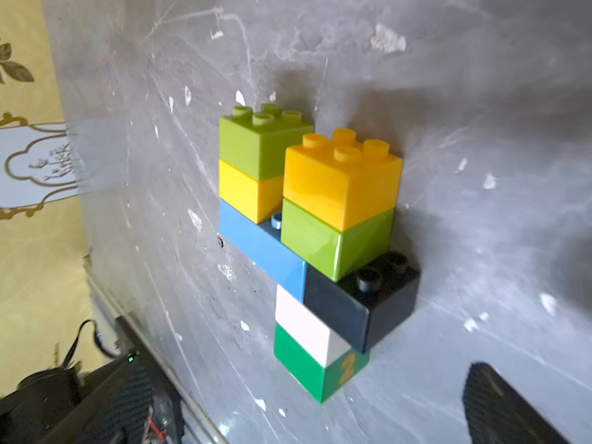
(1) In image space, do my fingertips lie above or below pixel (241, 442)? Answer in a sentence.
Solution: The fingertips appear above pixel (241, 442) in the photo.
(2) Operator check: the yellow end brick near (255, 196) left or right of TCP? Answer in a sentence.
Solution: The side of the gripper that the yellow end brick near (255, 196) is on is the left.
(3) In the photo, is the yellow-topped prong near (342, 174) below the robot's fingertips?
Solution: No.
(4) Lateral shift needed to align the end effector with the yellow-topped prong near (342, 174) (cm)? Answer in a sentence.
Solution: Lining my fingers up with the yellow-topped prong near (342, 174) takes a sideways move of 1.3cm right.
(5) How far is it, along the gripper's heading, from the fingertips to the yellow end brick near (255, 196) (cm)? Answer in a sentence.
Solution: The gripper's remaining advance to be level with the yellow end brick near (255, 196) is 7.5cm.
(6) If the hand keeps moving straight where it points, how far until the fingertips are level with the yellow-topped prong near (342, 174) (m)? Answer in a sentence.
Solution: Along the gripper's pointing direction, the yellow-topped prong near (342, 174) lies ahead of the fingertips by 0.045m.
